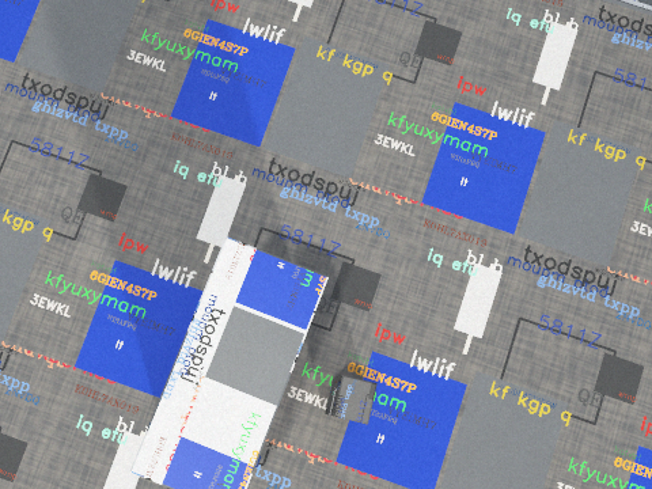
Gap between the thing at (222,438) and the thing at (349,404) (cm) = 3.0cm
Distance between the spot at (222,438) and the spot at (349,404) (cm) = 13.7cm
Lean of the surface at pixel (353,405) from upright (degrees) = 90 deg
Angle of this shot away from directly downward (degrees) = 11 deg
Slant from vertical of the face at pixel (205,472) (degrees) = 90 deg
